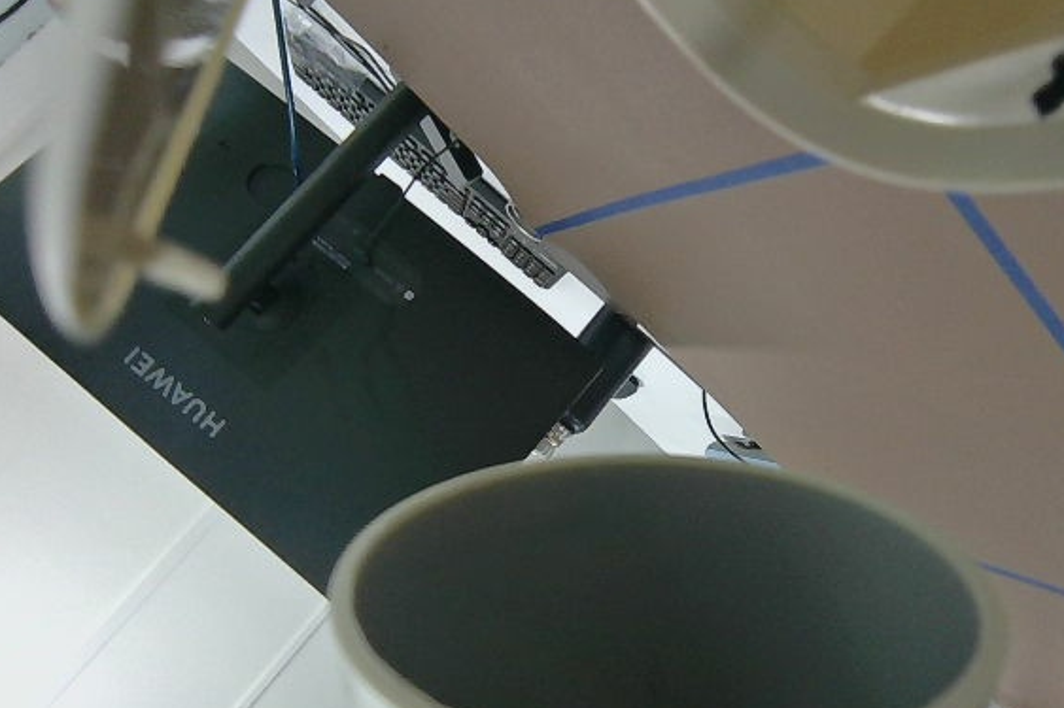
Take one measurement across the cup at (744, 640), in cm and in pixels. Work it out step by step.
Physical size ≈ 8.6 cm
Edge pixels: (337, 640), (1002, 640)
Size in the image = 1002 − 337 = 665 px
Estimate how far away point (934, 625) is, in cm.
12.8
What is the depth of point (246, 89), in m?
0.84
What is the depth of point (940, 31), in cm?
15.7
